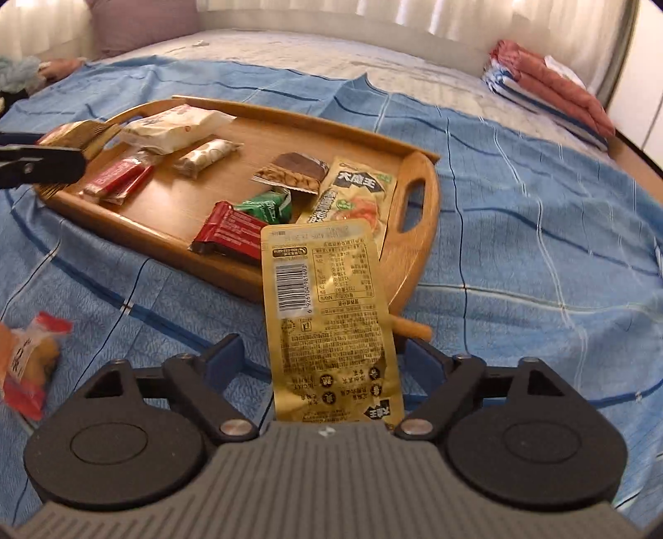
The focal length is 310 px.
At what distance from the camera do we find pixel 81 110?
335 mm

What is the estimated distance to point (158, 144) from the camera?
0.25 m

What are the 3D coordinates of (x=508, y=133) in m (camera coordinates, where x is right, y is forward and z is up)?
(0.365, 0.506, 0.264)

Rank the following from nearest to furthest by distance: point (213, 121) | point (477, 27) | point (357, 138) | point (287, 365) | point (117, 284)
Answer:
point (287, 365)
point (117, 284)
point (213, 121)
point (357, 138)
point (477, 27)

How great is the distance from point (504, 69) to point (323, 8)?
0.88 m

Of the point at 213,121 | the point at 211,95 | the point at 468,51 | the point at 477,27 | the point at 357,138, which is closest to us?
the point at 213,121

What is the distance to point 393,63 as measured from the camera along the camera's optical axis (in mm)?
879

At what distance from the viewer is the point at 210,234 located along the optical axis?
167 millimetres

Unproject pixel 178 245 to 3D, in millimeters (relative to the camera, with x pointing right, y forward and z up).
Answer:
(-92, 176, 12)

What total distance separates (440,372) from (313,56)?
0.95 metres

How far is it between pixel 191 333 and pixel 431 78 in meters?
0.99

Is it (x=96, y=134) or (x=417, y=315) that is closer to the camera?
(x=96, y=134)

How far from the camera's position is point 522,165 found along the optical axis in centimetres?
41.9

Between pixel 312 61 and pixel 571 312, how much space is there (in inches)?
32.40

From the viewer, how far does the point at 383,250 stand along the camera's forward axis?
0.22 m

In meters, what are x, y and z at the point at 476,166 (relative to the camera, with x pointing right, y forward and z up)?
(0.206, 0.378, 0.136)

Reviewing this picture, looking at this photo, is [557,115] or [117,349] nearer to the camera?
[117,349]

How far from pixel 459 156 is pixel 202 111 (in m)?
0.34

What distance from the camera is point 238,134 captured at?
321 mm

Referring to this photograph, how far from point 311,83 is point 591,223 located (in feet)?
1.72

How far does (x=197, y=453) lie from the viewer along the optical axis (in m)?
0.05

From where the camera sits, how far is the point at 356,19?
3.670 ft
